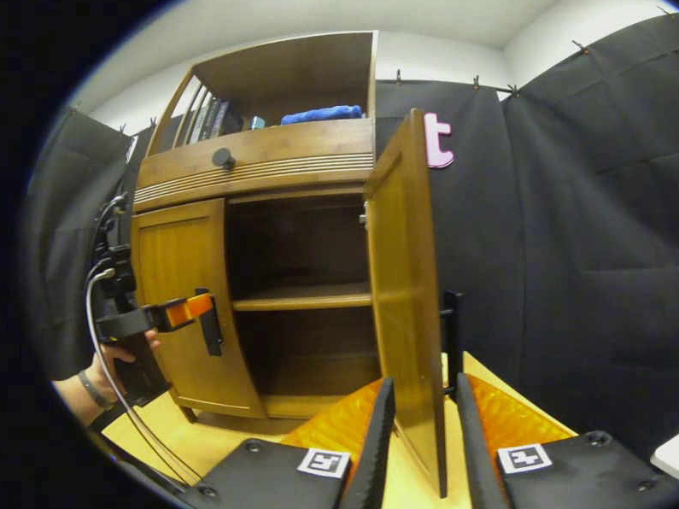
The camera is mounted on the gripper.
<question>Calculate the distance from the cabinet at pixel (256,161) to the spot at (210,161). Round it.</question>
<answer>roughly 12 centimeters</answer>
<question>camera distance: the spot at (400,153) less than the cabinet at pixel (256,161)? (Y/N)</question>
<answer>Y</answer>
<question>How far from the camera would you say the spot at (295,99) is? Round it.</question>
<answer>roughly 80 centimeters</answer>
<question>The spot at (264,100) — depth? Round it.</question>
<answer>roughly 80 centimeters</answer>
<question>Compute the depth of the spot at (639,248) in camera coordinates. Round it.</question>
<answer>roughly 40 centimeters</answer>
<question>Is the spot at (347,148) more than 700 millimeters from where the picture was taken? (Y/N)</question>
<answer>N</answer>
